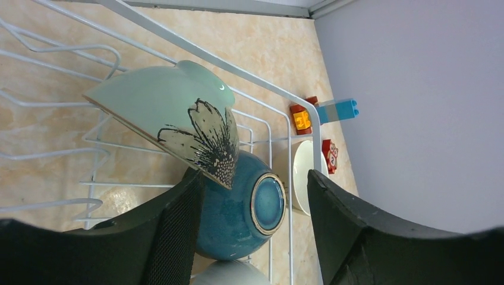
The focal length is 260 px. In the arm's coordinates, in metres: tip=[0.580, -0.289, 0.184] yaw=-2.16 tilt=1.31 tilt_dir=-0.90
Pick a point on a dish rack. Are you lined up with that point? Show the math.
Dish rack: pixel (16, 32)
Where the gripper would land if lowered straight down: (221, 180)
Gap right in the image ~ -0.111 m
Gap up in the image ~ 0.111 m
Image right, in the arm's axes = (cos(yaw), sin(yaw)) = (cos(-2.16), sin(-2.16)) = (-0.556, -0.831)
Image up, in the arm's axes = (-sin(yaw), cos(yaw)) = (0.831, -0.556)
Move = gap right * image right + gap up * image up = -0.111 * (-0.556, -0.831) + 0.111 * (0.831, -0.556) = (0.154, 0.031) m
Goal = tip + move = (0.580, -0.289) + (0.154, 0.031) = (0.734, -0.258) m
Length of the move = sqrt(0.154**2 + 0.031**2) = 0.157 m
Lined up (within 0.02 m)? 0.157 >= 0.02, so no
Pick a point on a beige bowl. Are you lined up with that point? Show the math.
Beige bowl: pixel (301, 154)
Where the gripper would land if lowered straight down: (221, 180)
Gap right in the image ~ 0.226 m
Gap up in the image ~ 0.076 m
Image right, in the arm's axes = (cos(yaw), sin(yaw)) = (cos(-2.16), sin(-2.16)) = (-0.556, -0.831)
Image up, in the arm's axes = (-sin(yaw), cos(yaw)) = (0.831, -0.556)
Move = gap right * image right + gap up * image up = 0.226 * (-0.556, -0.831) + 0.076 * (0.831, -0.556) = (-0.063, -0.230) m
Goal = tip + move = (0.580, -0.289) + (-0.063, -0.230) = (0.517, -0.519) m
Length of the move = sqrt((-0.063)**2 + (-0.230)**2) = 0.238 m
Lined up (within 0.02 m)? 0.238 >= 0.02, so no
